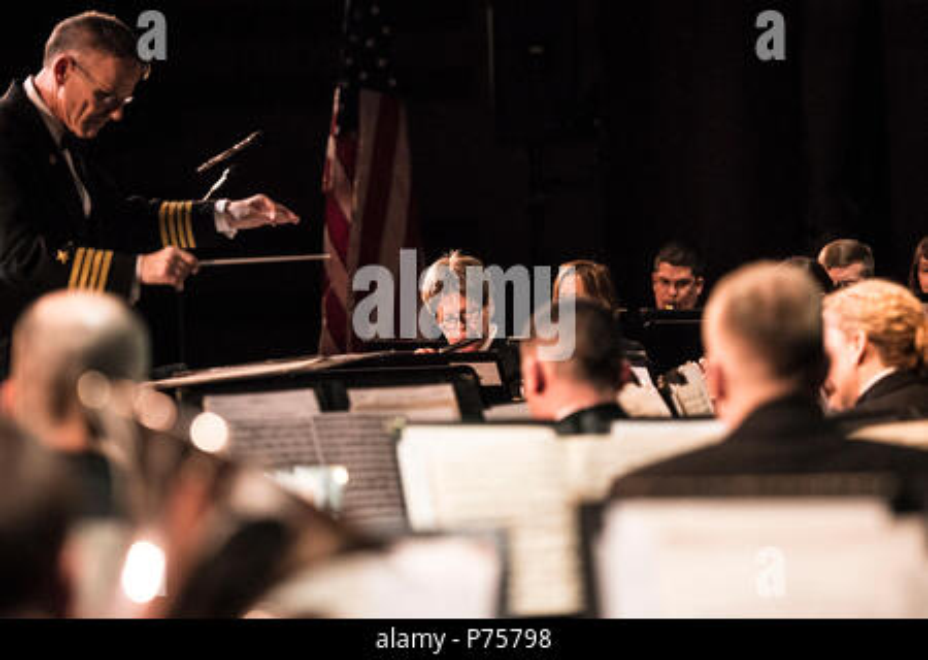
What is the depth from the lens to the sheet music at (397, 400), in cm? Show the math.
Opposite edges: (349, 402), (458, 402)
Actual size across the view ≈ 26.4 cm
Apparent size = 458 - 349 = 109 px
Focal length ≈ 2790 px
Depth = focal length × actual size / apparent size = 2790 × 26.4 / 109 = 675.7 cm
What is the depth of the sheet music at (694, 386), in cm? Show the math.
Opposite edges: (687, 362), (703, 415)
Actual size across the view ≈ 17.9 cm
Apparent size = √((703 - 687)² + (415 - 362)²) = 55 px
Depth = focal length × actual size / apparent size = 2790 × 17.9 / 55 = 908.0 cm
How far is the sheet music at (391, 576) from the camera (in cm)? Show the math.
Opposite edges: (254, 606), (499, 602)
Actual size across the view ≈ 31.0 cm
Apparent size = √((499 - 254)² + (606 - 602)²) = 245 px
Depth = focal length × actual size / apparent size = 2790 × 31.0 / 245 = 353.0 cm
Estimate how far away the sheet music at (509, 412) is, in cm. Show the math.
Opposite edges: (483, 413), (529, 411)
Actual size across the view ≈ 11.1 cm
Apparent size = √((529 - 483)² + (413 - 411)²) = 46 px
Depth = focal length × actual size / apparent size = 2790 × 11.1 / 46 = 673.2 cm
